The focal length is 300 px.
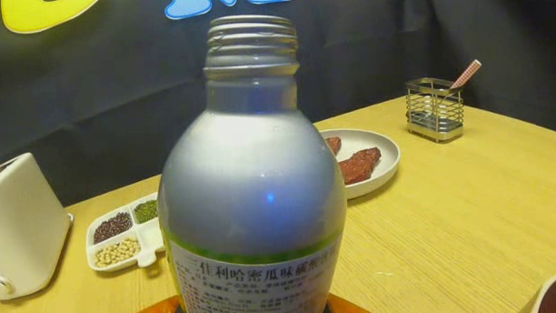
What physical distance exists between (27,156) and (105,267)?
0.821 feet

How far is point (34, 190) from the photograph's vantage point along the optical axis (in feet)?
1.065

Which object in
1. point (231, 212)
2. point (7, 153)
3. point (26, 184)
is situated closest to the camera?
point (231, 212)

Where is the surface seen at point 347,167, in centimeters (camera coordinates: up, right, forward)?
(-1.6, 9.3, 38.9)

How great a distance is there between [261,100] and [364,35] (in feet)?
2.651

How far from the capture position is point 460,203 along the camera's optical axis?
29.4 cm

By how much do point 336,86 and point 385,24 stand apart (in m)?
0.304

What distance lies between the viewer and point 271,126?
8.4 cm

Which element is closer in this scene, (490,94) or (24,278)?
(24,278)

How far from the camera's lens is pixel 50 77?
465mm

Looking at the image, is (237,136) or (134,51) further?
(134,51)

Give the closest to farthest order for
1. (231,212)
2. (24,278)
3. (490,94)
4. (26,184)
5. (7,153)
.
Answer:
(231,212) < (24,278) < (26,184) < (7,153) < (490,94)

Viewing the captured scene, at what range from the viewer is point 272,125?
0.084 meters

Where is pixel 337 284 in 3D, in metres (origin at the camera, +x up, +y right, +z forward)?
(-0.119, 0.051, 0.222)

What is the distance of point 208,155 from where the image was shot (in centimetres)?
8.0

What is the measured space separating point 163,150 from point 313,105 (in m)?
0.383

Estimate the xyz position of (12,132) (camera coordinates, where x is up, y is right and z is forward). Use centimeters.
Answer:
(7.7, -56.3, 44.7)

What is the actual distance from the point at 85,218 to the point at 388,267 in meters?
0.468

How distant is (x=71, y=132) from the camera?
0.510m

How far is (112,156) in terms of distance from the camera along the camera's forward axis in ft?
1.828

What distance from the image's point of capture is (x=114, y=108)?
54.0cm

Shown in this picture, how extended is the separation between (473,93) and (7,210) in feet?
3.675
